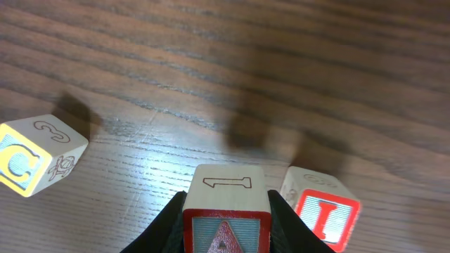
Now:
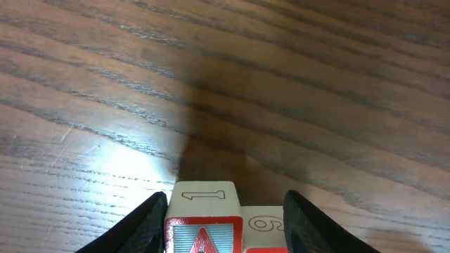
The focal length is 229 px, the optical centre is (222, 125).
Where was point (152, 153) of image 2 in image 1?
[217, 130]
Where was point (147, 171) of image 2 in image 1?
[212, 145]
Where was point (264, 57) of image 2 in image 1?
[306, 47]
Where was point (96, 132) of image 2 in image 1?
[175, 114]
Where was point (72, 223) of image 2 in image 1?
[156, 187]
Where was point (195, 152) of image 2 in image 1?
[251, 128]
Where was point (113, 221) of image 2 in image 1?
[187, 186]
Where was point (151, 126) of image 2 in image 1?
[217, 108]
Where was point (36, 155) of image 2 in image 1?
[131, 134]
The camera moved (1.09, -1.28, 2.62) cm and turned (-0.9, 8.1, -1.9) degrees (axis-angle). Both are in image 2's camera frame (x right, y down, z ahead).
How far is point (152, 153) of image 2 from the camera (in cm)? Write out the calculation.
In image 1: (217, 130)
Lens distortion: small
Corrected for the turn = (217, 130) rotated by (0.9, -8.1, 1.9) degrees = (184, 126)
Disparity in x = 184 - 152 = 32 px
Pixels from centre = 184 - 222 = -38 px
Depth = (focal length × move right - pixels from centre × move ahead) / disparity = (229 × 1.09 - (-38) × 2.62) / 32 = (249.61 - (-99.56)) / 32 = 349.17 / 32 = 10.9 cm
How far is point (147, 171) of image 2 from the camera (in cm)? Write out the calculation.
In image 1: (212, 145)
Lens distortion: small
Corrected for the turn = (212, 145) rotated by (0.9, -8.1, 1.9) degrees = (179, 141)
Disparity in x = 179 - 147 = 32 px
Pixels from centre = 179 - 222 = -43 px
Depth = (focal length × move right - pixels from centre × move ahead) / disparity = (229 × 1.09 - (-43) × 2.62) / 32 = (249.61 - (-112.66)) / 32 = 362.27 / 32 = 11.3 cm
